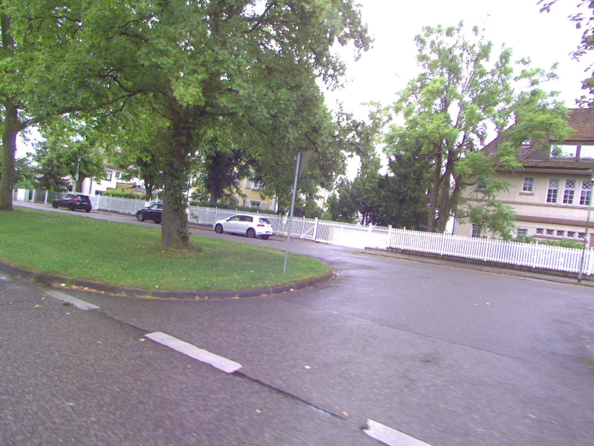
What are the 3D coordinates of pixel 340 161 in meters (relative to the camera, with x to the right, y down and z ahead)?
(1.25, -1.71, 10.70)

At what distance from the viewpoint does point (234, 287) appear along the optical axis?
7.52 metres

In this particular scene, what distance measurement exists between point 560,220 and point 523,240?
18.5 feet

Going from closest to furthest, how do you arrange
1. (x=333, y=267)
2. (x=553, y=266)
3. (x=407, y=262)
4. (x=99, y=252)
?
(x=99, y=252) → (x=333, y=267) → (x=407, y=262) → (x=553, y=266)

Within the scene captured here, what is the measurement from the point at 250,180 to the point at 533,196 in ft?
73.3

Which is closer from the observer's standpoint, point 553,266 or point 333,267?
point 333,267

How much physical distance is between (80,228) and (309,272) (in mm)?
10544

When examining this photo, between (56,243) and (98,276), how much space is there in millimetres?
4471

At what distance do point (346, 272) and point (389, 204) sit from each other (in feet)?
58.4

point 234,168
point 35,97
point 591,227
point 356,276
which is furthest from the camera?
point 234,168

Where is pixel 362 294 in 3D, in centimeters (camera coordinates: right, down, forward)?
(152, 159, 841)

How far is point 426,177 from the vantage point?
3100 cm

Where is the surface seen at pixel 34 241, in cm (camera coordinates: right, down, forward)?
(-759, 51, 1054)

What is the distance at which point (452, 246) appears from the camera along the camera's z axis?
22.2 metres

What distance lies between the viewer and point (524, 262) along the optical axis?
20.5 m

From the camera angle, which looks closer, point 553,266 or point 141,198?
point 553,266

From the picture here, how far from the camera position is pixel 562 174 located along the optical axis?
25926mm

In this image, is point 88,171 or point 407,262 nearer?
point 407,262

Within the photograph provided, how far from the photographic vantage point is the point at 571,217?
25.5 m

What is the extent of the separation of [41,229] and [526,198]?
29404 mm

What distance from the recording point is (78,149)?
40004 millimetres

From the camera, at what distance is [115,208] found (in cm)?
3757

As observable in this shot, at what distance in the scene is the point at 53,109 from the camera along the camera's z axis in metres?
7.70
